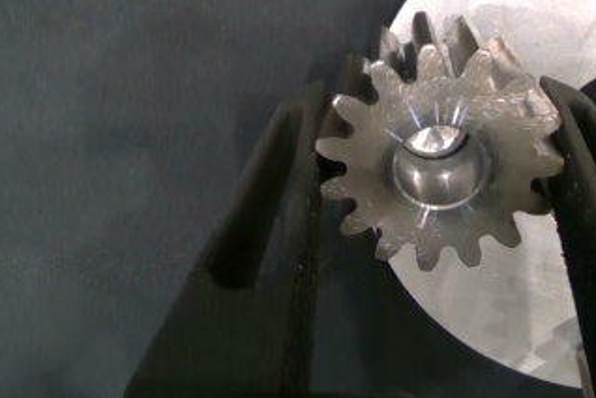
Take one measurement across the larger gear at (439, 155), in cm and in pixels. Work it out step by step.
True size ≈ 3.9 cm
Edges: (379, 237), (513, 56)
Size in the image = √((513 - 379)² + (237 - 56)²) = 225 px
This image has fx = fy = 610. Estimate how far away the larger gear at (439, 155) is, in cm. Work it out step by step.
Depth = focal length · true size / size in the image = 610 · 3.9 / 225 = 10.6 cm
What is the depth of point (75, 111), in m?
0.166
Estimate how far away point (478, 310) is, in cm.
16.2
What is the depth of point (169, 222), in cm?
17.5
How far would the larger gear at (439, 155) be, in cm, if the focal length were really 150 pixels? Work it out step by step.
Depth = focal length · true size / size in the image = 150 · 3.9 / 225 = 2.6 cm
